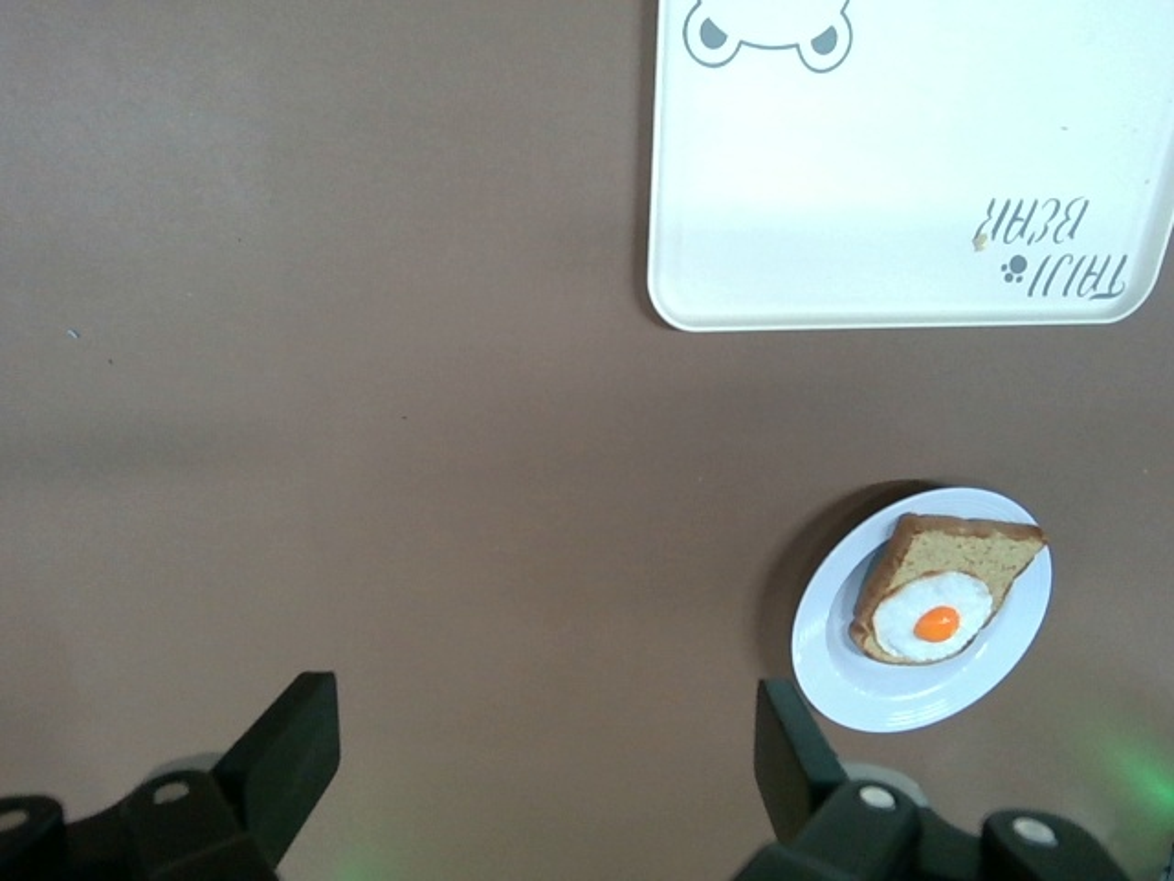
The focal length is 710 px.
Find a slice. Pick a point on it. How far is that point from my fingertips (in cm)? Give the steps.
Where the fingertips would meet: pixel (548, 717), depth: about 16.4 cm
Slice: pixel (936, 551), depth: about 51.1 cm
Forward = object depth - fingertip depth = 51.1 - 16.4 = 34.7 cm
Right of the fingertips: about 25.9 cm
Down from the fingertips: about 1.2 cm
Straight-line distance = sqrt(forward^2 + right^2 + down^2) = sqrt(34.7^2 + 25.9^2 + 1.2^2) = 43.3 cm
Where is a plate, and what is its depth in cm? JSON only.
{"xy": [863, 692], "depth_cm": 57.5}
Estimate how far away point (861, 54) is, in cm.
42.5
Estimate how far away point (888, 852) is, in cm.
9.4
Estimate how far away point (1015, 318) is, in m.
0.505
